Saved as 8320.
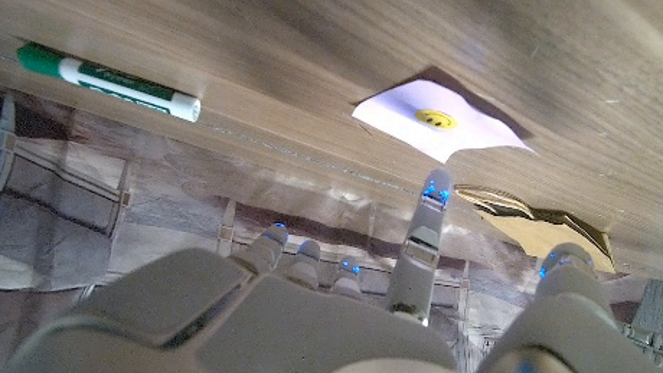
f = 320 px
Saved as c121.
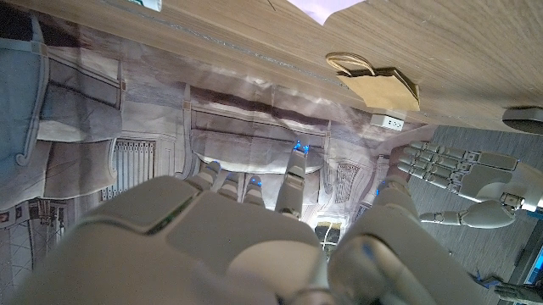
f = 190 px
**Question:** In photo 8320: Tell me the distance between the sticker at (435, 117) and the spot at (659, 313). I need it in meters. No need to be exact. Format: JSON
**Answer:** {"result_m": 1.37}

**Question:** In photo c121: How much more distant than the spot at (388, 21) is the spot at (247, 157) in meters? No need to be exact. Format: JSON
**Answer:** {"result_m": 0.47}

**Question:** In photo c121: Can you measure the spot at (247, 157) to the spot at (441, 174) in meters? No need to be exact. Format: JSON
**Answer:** {"result_m": 0.52}

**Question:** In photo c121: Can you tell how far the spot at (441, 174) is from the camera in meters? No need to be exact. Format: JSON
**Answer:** {"result_m": 0.40}

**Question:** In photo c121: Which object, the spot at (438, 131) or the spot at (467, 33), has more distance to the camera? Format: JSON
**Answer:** {"result": "spot at (438, 131)"}

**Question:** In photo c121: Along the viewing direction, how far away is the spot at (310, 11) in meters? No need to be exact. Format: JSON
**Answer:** {"result_m": 0.20}

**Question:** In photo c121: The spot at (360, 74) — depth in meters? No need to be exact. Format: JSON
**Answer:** {"result_m": 0.35}

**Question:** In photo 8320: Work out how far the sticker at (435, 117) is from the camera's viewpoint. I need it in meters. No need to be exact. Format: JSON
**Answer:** {"result_m": 0.17}

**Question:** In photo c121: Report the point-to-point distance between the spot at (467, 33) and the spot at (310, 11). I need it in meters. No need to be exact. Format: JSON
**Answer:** {"result_m": 0.16}

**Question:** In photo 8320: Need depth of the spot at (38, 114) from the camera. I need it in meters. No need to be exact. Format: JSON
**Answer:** {"result_m": 0.60}

